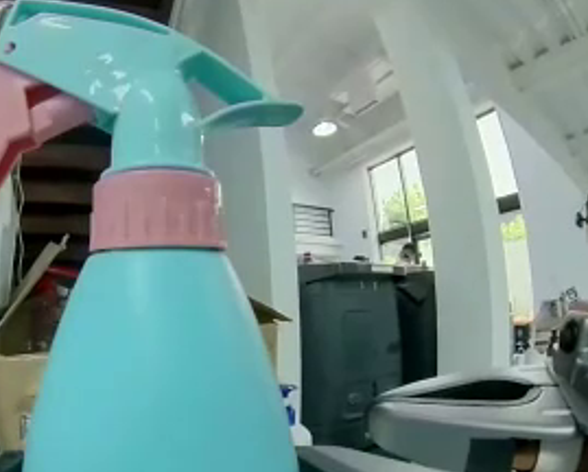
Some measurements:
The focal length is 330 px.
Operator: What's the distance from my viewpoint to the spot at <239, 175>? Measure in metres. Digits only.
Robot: 1.13
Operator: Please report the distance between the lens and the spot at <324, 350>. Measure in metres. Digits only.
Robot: 1.15
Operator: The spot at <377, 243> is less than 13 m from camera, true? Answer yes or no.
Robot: Yes.
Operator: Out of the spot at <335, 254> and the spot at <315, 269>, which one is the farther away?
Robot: spot at <335, 254>
